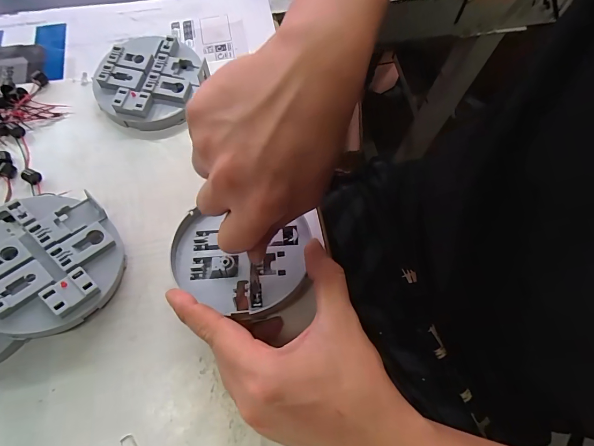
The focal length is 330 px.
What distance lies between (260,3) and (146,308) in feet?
1.12

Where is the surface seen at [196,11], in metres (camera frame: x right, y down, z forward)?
(-0.112, -0.236, 0.369)

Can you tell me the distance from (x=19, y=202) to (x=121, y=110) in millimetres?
113

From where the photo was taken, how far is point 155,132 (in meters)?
0.32

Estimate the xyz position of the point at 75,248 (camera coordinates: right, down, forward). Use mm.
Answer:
(-164, 19, 245)

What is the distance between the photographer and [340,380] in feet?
0.60

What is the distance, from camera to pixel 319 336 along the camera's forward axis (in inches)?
7.79

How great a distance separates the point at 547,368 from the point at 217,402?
309 mm

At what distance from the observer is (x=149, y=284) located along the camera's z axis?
26.6 centimetres

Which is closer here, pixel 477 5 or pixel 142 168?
pixel 142 168

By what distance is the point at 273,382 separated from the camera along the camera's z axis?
0.576 ft

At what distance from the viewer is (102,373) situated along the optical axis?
0.24 metres

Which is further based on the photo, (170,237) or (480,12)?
(480,12)

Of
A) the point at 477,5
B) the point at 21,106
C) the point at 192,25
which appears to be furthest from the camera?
the point at 477,5

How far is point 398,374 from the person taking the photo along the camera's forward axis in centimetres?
37.3

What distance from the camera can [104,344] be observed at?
24.8cm

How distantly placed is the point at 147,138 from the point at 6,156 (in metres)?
0.12

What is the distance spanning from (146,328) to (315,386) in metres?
0.15

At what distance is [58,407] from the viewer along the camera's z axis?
233 millimetres

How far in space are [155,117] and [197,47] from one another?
0.348 ft

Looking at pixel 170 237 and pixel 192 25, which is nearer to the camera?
pixel 170 237

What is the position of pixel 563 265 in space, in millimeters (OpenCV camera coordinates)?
(270, 43, 335)

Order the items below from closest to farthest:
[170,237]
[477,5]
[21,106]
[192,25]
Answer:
[170,237] → [21,106] → [192,25] → [477,5]
